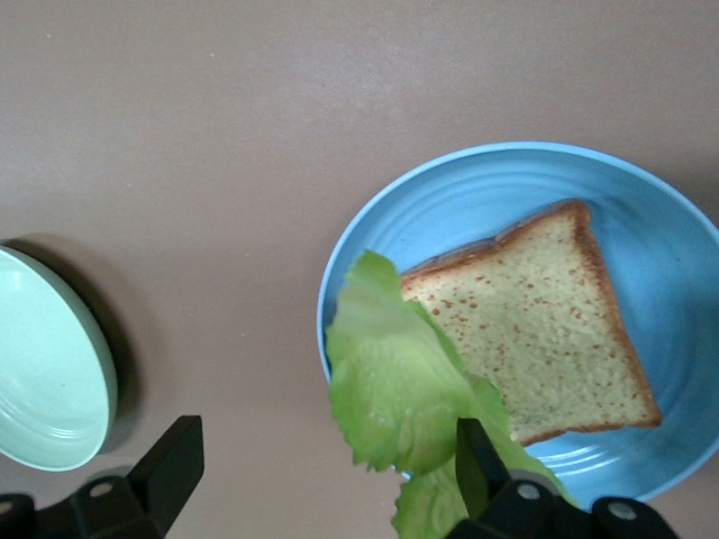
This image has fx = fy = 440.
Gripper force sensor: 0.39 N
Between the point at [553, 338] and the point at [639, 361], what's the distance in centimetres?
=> 4.8 centimetres.
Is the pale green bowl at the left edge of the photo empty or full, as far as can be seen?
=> The visible part of the bowl is empty.
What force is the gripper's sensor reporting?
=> The gripper's force sensor reports 0.39 N.
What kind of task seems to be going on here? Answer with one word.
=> Cooking
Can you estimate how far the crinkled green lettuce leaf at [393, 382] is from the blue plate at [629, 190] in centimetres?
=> 13.0 centimetres.
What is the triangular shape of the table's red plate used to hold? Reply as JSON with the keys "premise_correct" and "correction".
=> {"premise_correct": false, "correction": "There is no triangular red plate; the plate holding the food is round and blue."}
